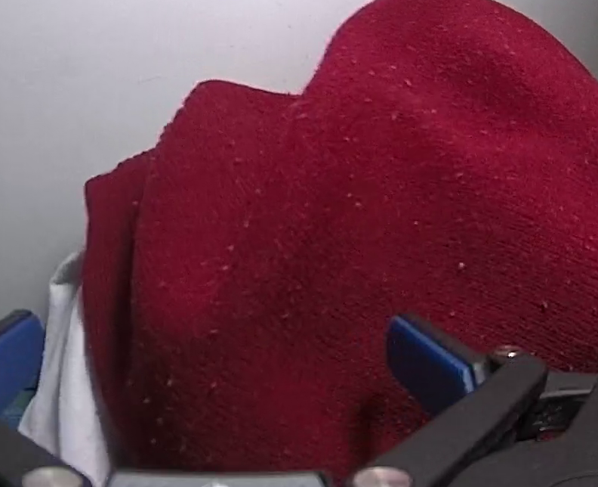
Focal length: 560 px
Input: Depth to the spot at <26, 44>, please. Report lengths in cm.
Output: About 29.6 centimetres
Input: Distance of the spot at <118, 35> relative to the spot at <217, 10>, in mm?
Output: About 72 millimetres
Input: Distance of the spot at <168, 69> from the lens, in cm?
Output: About 36.1 centimetres
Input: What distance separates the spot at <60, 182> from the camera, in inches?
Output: About 14.1 inches
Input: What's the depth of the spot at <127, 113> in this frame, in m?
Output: About 0.361 metres
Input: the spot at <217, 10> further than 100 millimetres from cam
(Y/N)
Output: Y
